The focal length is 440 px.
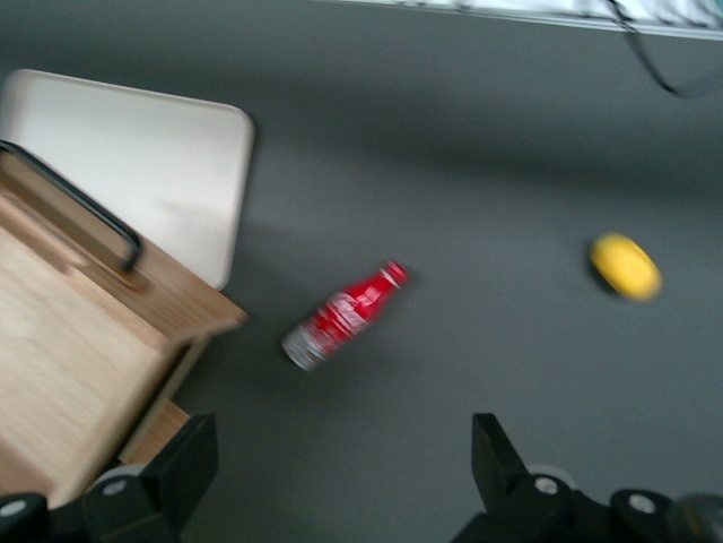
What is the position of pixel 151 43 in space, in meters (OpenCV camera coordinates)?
(-0.306, -0.325, 0.614)

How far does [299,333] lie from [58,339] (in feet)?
0.914

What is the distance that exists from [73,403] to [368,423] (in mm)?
375

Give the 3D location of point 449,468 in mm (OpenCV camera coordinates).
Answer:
(118, 281, 619)

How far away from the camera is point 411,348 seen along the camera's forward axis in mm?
611

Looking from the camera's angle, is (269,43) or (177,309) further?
(269,43)

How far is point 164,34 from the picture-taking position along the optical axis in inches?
24.04

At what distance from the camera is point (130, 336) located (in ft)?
1.164

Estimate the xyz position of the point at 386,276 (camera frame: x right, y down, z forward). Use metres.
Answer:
(0.026, 0.006, 0.572)

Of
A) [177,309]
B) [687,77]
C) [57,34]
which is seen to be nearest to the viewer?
[177,309]

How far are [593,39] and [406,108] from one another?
0.828 ft

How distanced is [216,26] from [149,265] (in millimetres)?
401

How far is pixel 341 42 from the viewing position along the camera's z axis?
0.586m

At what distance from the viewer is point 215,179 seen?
62.1cm

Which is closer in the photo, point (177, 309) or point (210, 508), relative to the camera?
point (177, 309)

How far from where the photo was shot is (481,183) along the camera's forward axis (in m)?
0.582

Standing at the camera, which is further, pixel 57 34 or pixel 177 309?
pixel 57 34

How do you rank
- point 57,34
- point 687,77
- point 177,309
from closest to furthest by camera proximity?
1. point 177,309
2. point 687,77
3. point 57,34

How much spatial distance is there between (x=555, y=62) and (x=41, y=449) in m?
0.709

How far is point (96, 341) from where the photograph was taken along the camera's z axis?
1.206 feet

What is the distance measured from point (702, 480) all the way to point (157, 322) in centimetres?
70.4

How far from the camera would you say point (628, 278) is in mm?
531

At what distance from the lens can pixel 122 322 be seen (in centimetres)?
32.1
